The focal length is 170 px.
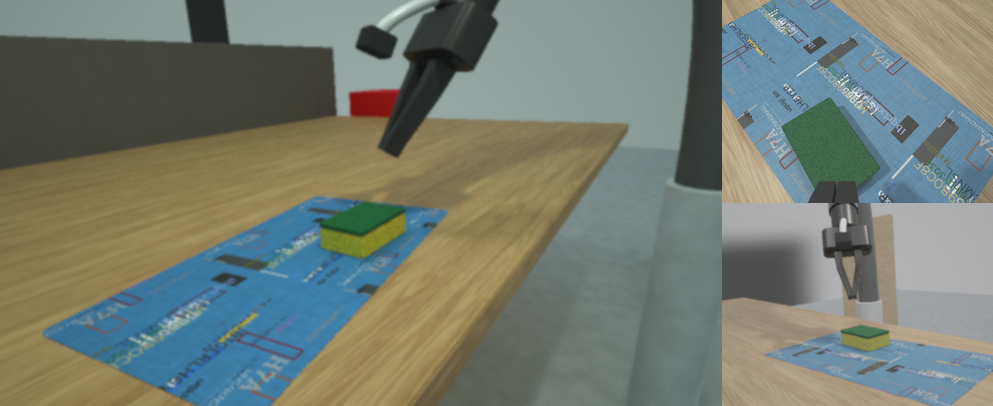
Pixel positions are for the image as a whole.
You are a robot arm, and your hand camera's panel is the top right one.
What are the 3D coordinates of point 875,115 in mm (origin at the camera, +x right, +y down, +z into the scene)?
(22, 17, 211)

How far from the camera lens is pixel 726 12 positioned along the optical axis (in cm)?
28.3

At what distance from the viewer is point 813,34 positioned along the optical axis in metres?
0.263

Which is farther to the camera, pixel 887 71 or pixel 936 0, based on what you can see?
pixel 936 0

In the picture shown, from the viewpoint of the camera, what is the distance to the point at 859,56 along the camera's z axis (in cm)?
24.6

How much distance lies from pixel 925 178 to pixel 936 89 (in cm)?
11.1

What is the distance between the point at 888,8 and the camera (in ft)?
0.942

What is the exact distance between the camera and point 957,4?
0.290 meters

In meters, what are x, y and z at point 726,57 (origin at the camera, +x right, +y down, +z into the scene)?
(-0.187, -0.063, 0.246)

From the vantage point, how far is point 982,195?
17.7 centimetres

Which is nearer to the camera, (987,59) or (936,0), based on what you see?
(987,59)

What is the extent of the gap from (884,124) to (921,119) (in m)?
0.047

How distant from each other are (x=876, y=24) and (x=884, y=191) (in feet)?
0.772

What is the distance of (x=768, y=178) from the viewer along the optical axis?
0.183 metres

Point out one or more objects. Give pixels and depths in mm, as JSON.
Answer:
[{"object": "sponge", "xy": [829, 145], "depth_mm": 166}]

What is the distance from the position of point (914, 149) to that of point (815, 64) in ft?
0.552

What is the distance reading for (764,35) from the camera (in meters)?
0.262

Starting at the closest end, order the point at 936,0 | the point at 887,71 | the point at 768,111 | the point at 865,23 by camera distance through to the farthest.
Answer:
1. the point at 768,111
2. the point at 887,71
3. the point at 865,23
4. the point at 936,0
